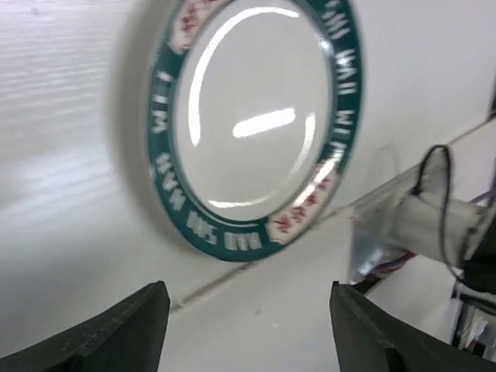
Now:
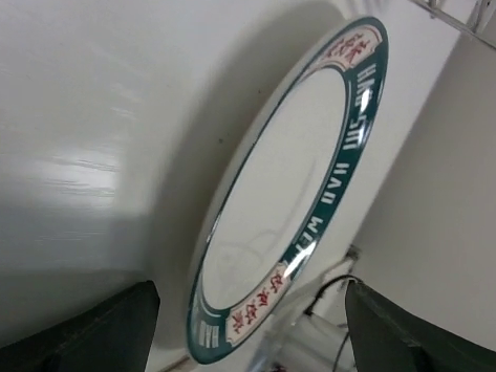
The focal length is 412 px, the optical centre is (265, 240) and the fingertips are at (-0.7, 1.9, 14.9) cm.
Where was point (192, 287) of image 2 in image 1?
[172, 218]
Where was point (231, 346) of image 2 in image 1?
[279, 244]
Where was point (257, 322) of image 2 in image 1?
[310, 219]
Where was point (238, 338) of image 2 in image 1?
[288, 237]
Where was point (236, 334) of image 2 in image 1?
[284, 234]
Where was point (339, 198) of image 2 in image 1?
[361, 84]
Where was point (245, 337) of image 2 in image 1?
[299, 234]
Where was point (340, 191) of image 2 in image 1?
[358, 77]
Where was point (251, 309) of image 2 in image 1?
[297, 211]
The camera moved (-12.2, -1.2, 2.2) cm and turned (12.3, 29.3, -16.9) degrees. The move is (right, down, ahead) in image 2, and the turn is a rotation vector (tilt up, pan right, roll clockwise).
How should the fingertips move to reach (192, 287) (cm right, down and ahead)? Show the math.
Same point in image 1: (172, 218)
Lens distortion: small
Corrected for the turn = (172, 218) rotated by (-12.3, -29.3, 16.9) degrees = (-104, 242)
Disparity in x = -104 - 192 = -296 px
Pixels from centre = -104 - 265 = -369 px
Depth = (focal length × move right - pixels from centre × move ahead) / disparity = (412 × (-12.2) - (-369) × 2.2) / (-296) = (-5026.4 - (-811.8)) / (-296) = -4214.6 / (-296) = 14.2 cm
Right of the camera = (x - centre x) × depth / focal length = (192 - 265) × 14.2 / 412 = -2.5 cm
Down from the camera = (y - centre y) × depth / focal length = (287 - 240) × 14.2 / 412 = 1.6 cm
From the fingertips = (right, down, depth) - fingertips = (-2.5, 1.6, 14.2) - (-0.7, 1.9, 14.9) = (-1.8, -0.3, -0.7) cm
Would closing now pinch that exact spot? yes
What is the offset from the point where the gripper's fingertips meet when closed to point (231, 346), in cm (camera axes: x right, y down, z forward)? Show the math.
Same point in image 1: (279, 244)
Lens distortion: small
Corrected for the turn = (279, 244) rotated by (-12.3, -29.3, 16.9) degrees = (35, 311)
Disparity in x = 35 - 231 = -196 px
Pixels from centre = 35 - 265 = -230 px
Depth = (focal length × move right - pixels from centre × move ahead) / disparity = (412 × (-12.2) - (-230) × 2.2) / (-196) = (-5026.4 - (-506)) / (-196) = -4520.4 / (-196) = 23.1 cm
Right of the camera = (x - centre x) × depth / focal length = (231 - 265) × 23.1 / 412 = -1.9 cm
Down from the camera = (y - centre y) × depth / focal length = (346 - 240) × 23.1 / 412 = 5.9 cm
From the fingertips = (right, down, depth) - fingertips = (-1.9, 5.9, 23.1) - (-0.7, 1.9, 14.9) = (-1.2, 4.0, 8.2) cm
Would closing now pinch that exact spot? no
